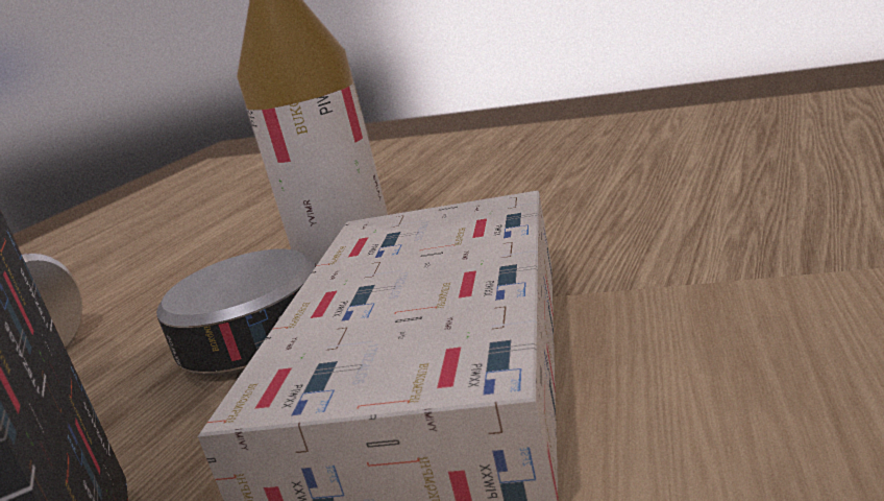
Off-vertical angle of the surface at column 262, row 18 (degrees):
27
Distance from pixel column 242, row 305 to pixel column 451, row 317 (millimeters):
130
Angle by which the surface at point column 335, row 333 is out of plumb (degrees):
90
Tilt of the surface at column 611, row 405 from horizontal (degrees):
0
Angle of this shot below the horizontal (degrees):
21
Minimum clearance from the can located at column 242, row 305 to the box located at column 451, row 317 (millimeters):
13
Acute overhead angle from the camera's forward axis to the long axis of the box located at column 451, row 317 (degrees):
12
